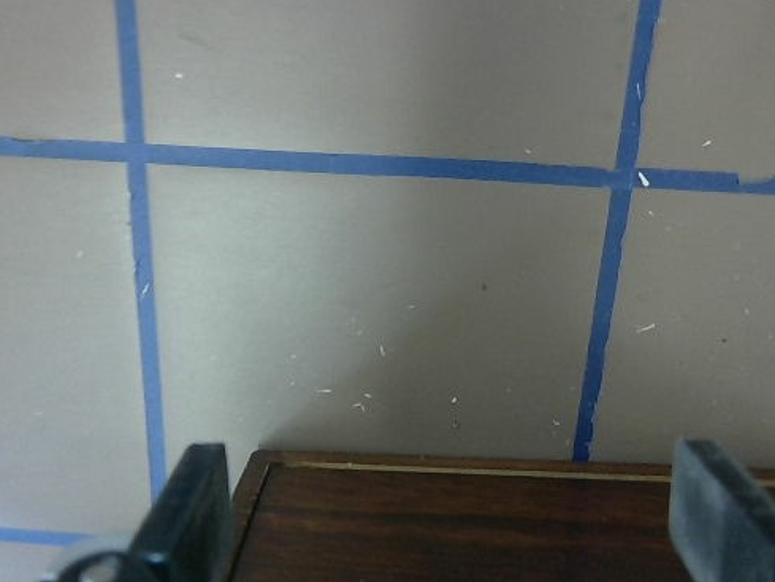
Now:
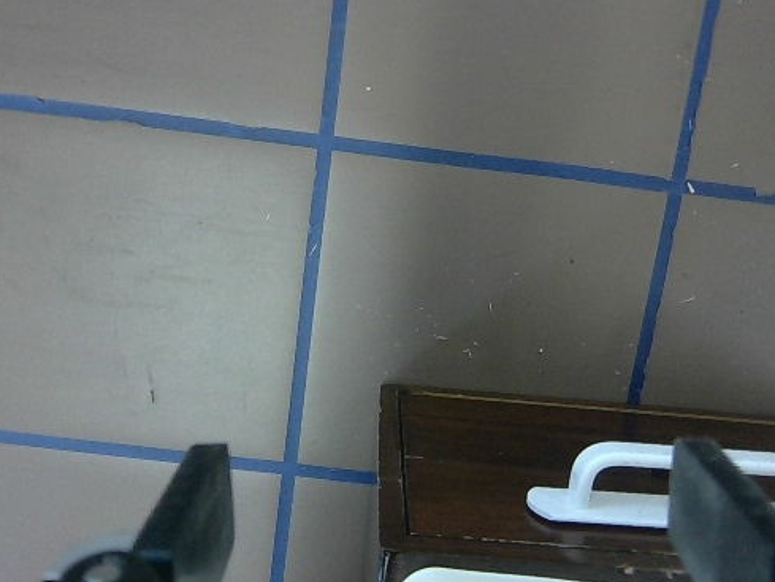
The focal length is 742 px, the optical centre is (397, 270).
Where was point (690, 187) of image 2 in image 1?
[642, 179]
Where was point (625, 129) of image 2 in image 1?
[544, 104]
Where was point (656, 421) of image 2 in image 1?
[608, 487]
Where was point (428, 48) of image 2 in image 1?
[253, 12]
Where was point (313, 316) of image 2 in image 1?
[157, 372]
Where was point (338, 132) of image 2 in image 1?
[150, 138]
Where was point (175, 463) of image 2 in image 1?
[28, 543]
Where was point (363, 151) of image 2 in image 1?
[187, 161]
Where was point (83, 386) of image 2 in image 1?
out of view
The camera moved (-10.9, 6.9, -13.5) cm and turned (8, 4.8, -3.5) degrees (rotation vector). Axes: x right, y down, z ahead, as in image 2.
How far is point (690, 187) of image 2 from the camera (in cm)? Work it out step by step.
In image 1: (642, 179)
Lens distortion: small
Without the rotation = (642, 179) rotated by (-8, -4.8, 3.5) degrees = (575, 297)
Disparity in x = 575 - 690 = -115 px
Pixels from centre = 575 - 397 = 178 px
Depth = (focal length * move right - pixels from centre * move ahead) / disparity = (742 * (-10.9) - 178 * (-13.5)) / (-115) = (-8087.8 - (-2403)) / (-115) = -5684.8 / (-115) = 49.4 cm
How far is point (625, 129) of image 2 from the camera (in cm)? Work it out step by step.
In image 1: (544, 104)
Lens distortion: small
Without the rotation = (544, 104) rotated by (-8, -4.8, 3.5) degrees = (484, 219)
Disparity in x = 484 - 625 = -141 px
Pixels from centre = 484 - 397 = 87 px
Depth = (focal length * move right - pixels from centre * move ahead) / disparity = (742 * (-10.9) - 87 * (-13.5)) / (-141) = (-8087.8 - (-1174.5)) / (-141) = -6913.3 / (-141) = 49.0 cm
